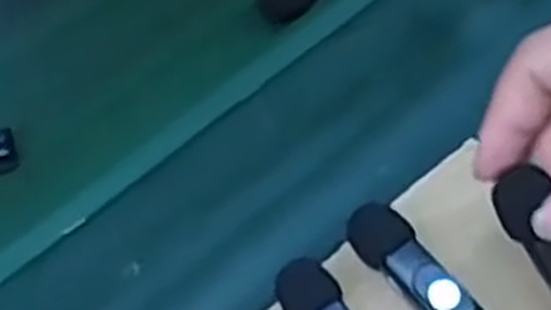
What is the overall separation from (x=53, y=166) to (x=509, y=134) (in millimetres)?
192

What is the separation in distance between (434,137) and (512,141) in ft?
0.238

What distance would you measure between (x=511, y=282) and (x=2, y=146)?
0.198m

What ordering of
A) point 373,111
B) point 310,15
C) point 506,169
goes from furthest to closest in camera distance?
point 310,15
point 373,111
point 506,169

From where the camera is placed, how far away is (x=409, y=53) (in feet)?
1.344

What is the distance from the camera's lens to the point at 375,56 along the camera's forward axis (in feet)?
1.356

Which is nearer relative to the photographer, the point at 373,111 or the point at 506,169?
the point at 506,169

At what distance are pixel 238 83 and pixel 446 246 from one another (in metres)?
0.117

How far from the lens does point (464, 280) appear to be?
351 millimetres

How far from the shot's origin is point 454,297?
0.338m

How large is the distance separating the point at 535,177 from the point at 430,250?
56mm

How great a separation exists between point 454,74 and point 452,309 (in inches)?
3.94

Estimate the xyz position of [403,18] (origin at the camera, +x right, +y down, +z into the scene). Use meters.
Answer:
(0.053, -0.056, 0.422)

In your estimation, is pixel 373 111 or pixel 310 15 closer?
pixel 373 111

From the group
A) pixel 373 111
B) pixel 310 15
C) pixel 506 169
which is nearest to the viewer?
pixel 506 169

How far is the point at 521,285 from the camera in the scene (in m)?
0.347

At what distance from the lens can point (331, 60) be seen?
417 millimetres

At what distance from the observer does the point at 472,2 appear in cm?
41.8

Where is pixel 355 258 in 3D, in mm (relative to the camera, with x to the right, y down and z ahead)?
(27, 35, 358)

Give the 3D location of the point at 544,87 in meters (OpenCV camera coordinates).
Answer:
(0.077, -0.019, 0.295)

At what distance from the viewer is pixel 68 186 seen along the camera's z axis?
409mm

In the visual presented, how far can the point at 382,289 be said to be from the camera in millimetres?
356
